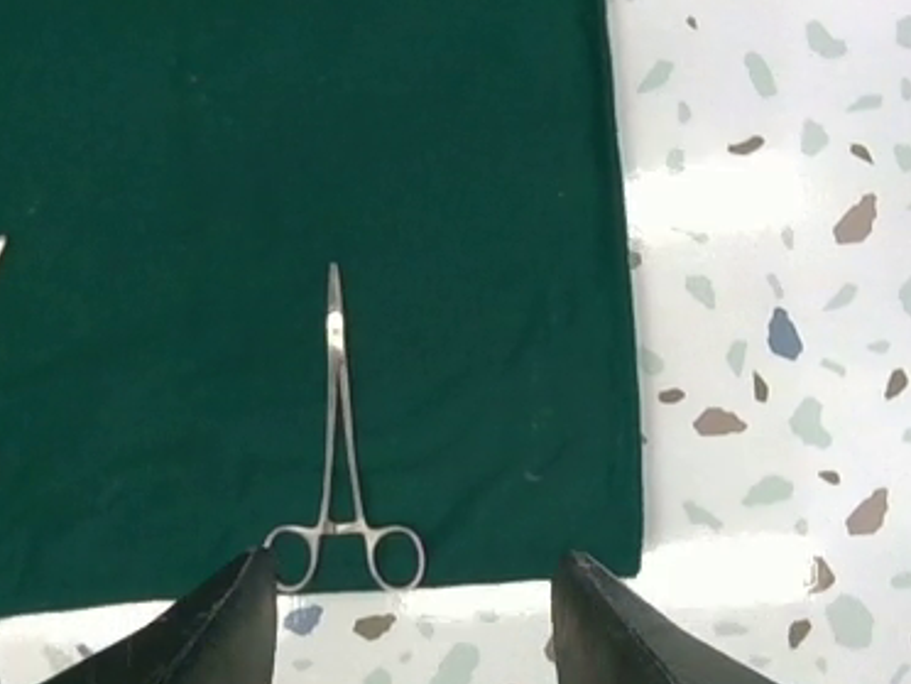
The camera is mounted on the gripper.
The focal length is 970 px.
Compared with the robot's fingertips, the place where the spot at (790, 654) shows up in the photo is lower.
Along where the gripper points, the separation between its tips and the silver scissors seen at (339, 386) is 206 mm.
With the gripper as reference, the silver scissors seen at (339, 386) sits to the left.
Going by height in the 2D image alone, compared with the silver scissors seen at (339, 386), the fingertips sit lower.
